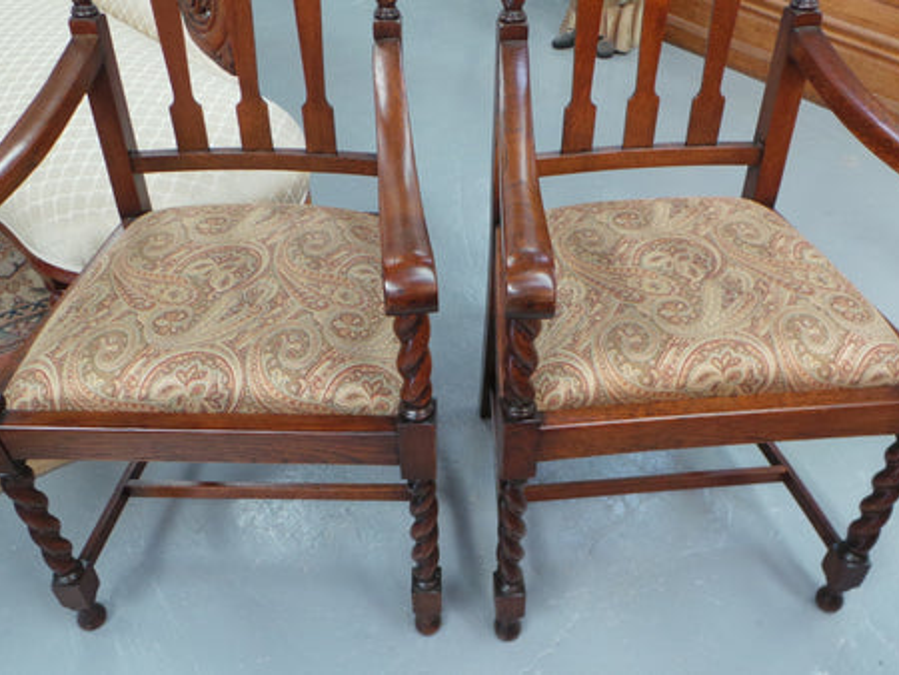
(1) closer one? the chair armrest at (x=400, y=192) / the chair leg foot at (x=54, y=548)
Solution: In the depth comparison of the chair armrest at (x=400, y=192) and the chair leg foot at (x=54, y=548), the closer one is the chair armrest.
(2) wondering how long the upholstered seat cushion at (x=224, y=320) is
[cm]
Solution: The true length of the upholstered seat cushion at (x=224, y=320), not its pixel size, is 46.5 centimetres.
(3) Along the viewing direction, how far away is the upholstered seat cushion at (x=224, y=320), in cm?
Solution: The z-distance from the camera to the upholstered seat cushion at (x=224, y=320) is 128.0 centimetres.
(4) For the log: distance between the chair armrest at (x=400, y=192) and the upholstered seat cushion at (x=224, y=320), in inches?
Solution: The upholstered seat cushion at (x=224, y=320) lies at a distance from the chair armrest at (x=400, y=192) of about 12.4 inches.
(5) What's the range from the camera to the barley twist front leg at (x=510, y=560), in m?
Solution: From where the picture was taken, the barley twist front leg at (x=510, y=560) is about 1.385 metres away.
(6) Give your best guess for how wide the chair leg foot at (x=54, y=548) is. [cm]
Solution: The real width of the chair leg foot at (x=54, y=548) is roughly 4.4 centimetres.
